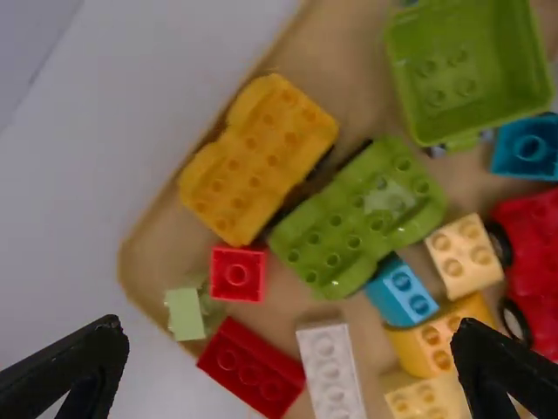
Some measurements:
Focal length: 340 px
which of the red car at column 536, row 263 and the white block at column 333, row 371 does the camera see from farther away The white block
which of the blue block at column 403, row 292 and pixel column 143, row 30 does the camera see from farther away Pixel column 143, row 30
which of pixel column 481, row 182 and pixel column 10, row 121 does the camera see from farther away Pixel column 10, row 121
which of pixel column 410, row 221 and pixel column 162, row 388 does the camera see from farther away Pixel column 162, row 388
Depth estimate for pixel column 185, row 163, please. Roughly is fine. 221 millimetres
